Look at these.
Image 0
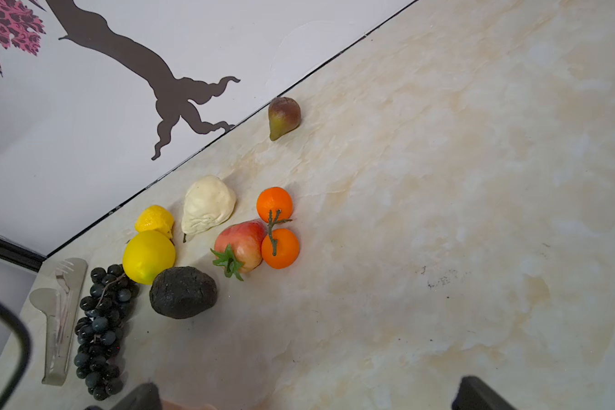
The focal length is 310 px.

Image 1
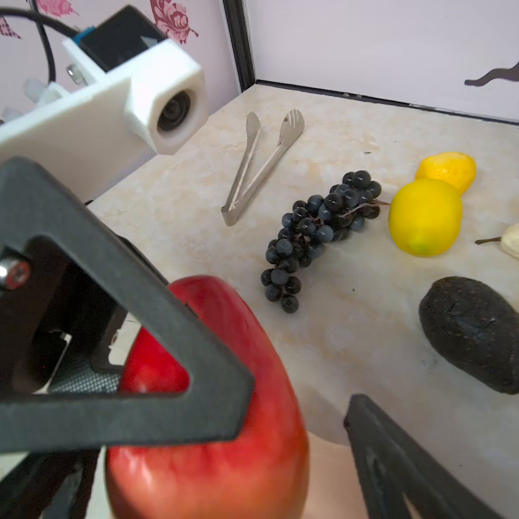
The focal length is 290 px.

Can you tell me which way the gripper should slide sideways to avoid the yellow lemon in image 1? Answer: left
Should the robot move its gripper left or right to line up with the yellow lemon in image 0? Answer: left
